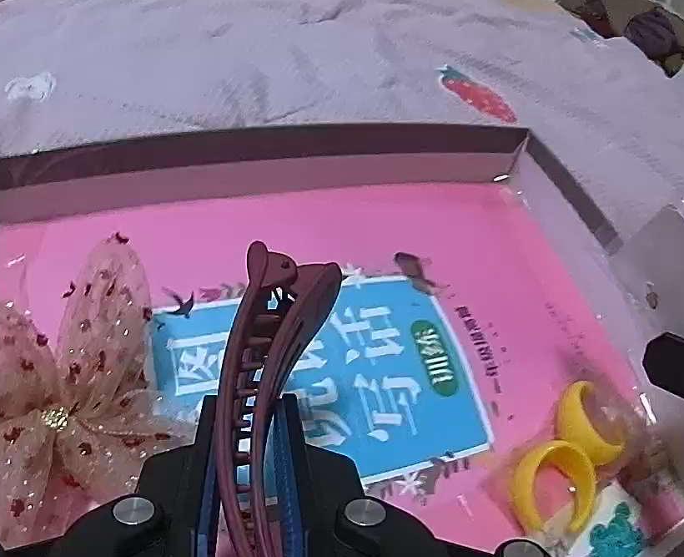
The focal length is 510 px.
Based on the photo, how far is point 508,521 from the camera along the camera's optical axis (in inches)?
6.57

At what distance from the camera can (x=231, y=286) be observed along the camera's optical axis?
0.21 metres

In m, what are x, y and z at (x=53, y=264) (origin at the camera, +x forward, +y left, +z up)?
(0.193, 0.121, 0.007)

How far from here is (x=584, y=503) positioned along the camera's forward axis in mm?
168

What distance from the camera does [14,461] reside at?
0.12m

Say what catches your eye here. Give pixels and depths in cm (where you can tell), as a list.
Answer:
- maroon hair clip (260,377)
- tulle bow (47,402): 13.5 cm

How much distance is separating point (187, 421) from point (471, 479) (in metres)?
0.10

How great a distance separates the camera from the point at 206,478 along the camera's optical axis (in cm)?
8.4

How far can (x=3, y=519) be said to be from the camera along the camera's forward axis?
0.359ft

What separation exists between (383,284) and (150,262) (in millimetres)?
100

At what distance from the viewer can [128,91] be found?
0.27m

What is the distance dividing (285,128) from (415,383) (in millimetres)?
127

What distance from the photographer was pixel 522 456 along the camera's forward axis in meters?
0.17

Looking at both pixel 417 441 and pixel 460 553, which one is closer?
pixel 460 553

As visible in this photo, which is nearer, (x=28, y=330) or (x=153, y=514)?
(x=153, y=514)

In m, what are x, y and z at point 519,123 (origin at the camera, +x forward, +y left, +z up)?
(0.345, -0.131, 0.110)

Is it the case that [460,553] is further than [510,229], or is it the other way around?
[510,229]

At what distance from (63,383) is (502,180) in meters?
0.26
